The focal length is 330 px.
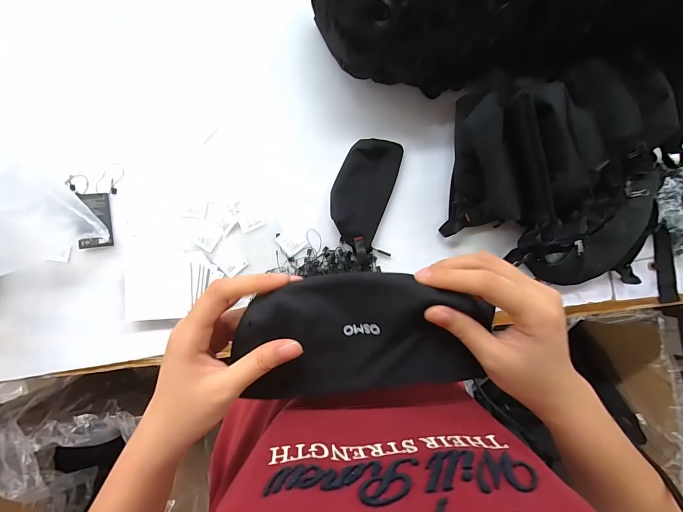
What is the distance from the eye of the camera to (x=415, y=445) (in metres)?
0.23

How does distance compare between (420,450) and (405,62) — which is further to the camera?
(405,62)

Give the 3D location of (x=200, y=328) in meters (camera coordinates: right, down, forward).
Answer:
(-0.091, 0.047, 0.216)

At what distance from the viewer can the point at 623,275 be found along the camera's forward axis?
1.843ft

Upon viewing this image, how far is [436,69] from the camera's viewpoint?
528 mm

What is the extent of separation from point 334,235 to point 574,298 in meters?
0.42

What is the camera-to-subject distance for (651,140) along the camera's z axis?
1.644ft

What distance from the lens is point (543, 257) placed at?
528mm

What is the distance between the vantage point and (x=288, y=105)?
0.63m

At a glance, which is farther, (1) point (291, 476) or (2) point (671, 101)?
(2) point (671, 101)

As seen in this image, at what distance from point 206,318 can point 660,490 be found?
36.0 cm

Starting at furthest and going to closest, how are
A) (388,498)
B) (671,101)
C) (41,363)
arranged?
(41,363), (671,101), (388,498)

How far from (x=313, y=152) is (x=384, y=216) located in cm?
18.1

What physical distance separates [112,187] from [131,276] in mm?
162

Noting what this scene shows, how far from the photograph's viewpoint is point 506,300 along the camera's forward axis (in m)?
0.20

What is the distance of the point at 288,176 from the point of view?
23.57 inches

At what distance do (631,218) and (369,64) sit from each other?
0.47 m

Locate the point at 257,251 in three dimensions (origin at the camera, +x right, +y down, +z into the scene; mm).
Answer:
(-141, -7, 559)

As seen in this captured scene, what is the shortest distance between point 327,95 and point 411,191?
24.9 centimetres

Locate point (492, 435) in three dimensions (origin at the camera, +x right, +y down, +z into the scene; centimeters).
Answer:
(10.6, 12.6, 23.5)

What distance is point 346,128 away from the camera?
0.62 m

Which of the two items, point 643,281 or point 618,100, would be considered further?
point 643,281

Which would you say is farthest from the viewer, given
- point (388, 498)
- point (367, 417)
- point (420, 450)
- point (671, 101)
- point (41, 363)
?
point (41, 363)
